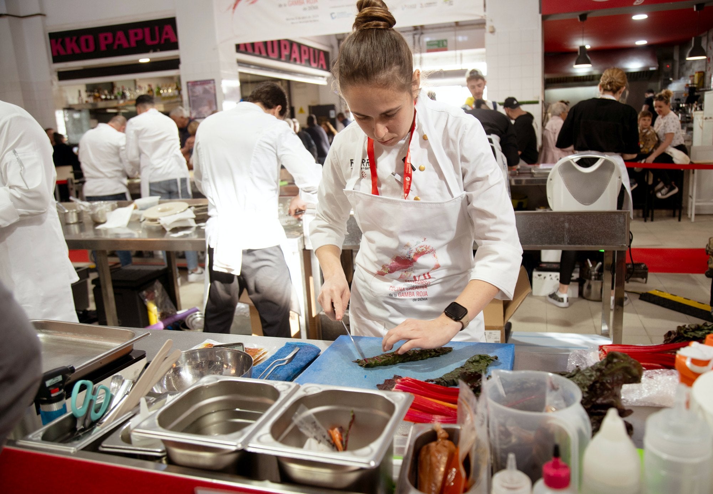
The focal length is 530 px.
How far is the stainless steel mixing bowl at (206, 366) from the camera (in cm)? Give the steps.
Opposite edges: (153, 387), (252, 365)
Actual size across the line of sight: about 28.2 cm
Size in pixels = sqrt((252 - 153)^2 + (387 - 365)^2) = 101 px
Distance = focal length * actual size / size in pixels = 530 * 28.2 / 101 = 148.0 cm
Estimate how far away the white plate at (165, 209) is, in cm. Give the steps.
Opposite edges: (142, 216), (187, 203)
Actual size across the line of sight: about 34.2 cm
Size in pixels = sqrt((187 - 142)^2 + (216 - 203)^2) = 47 px
Distance = focal length * actual size / size in pixels = 530 * 34.2 / 47 = 385.7 cm
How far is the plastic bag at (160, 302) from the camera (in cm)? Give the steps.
Opposite edges: (149, 286), (164, 318)
Actual size across the line of sight: about 27.8 cm
Size in pixels = sqrt((164 - 149)^2 + (318 - 286)^2) = 35 px
Distance = focal length * actual size / size in pixels = 530 * 27.8 / 35 = 421.0 cm
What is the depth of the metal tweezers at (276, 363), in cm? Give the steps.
Opposite edges: (258, 378), (299, 349)
Actual size across the line of sight: about 14.4 cm
Size in pixels = sqrt((299 - 258)^2 + (378 - 349)^2) = 50 px
Distance = focal length * actual size / size in pixels = 530 * 14.4 / 50 = 152.6 cm
